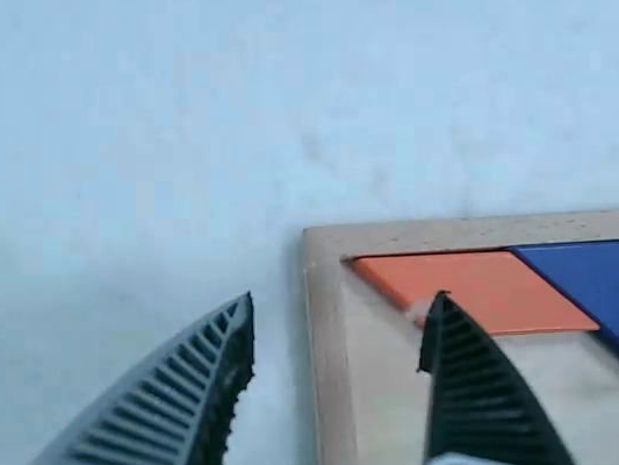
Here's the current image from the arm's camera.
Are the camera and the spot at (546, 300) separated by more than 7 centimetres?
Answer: yes
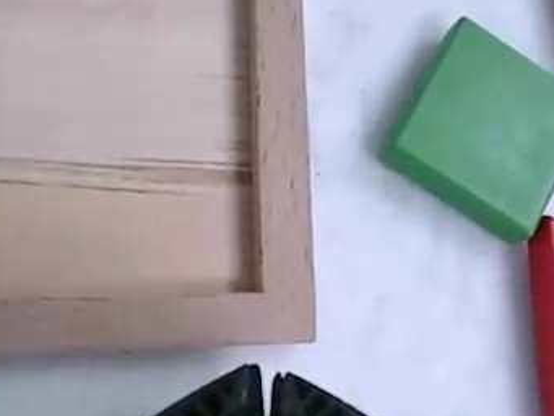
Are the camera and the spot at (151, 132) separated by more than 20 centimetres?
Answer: no
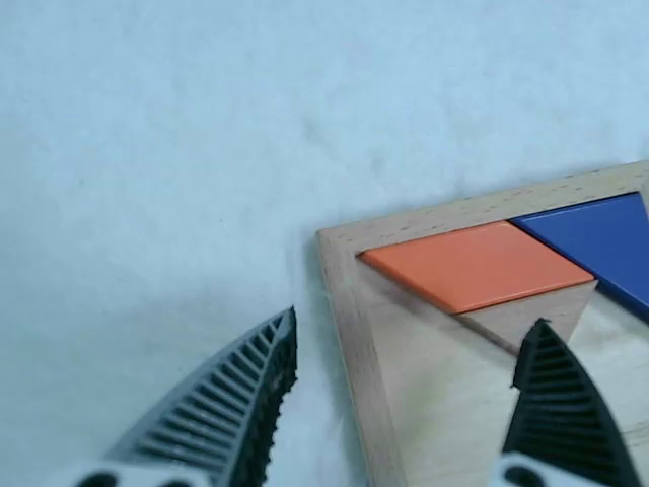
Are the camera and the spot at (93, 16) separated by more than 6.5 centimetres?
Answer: yes
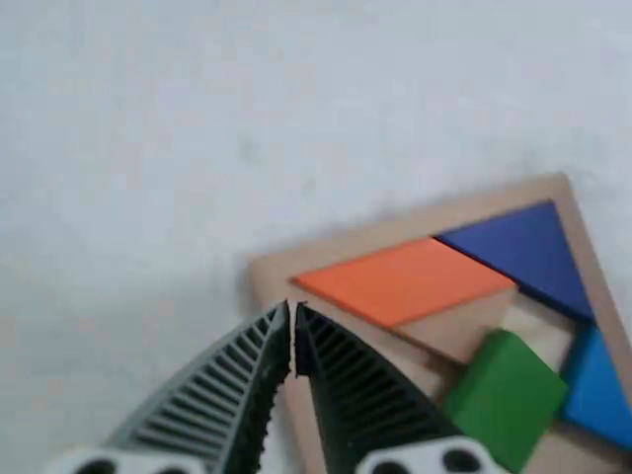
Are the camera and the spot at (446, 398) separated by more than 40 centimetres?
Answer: no
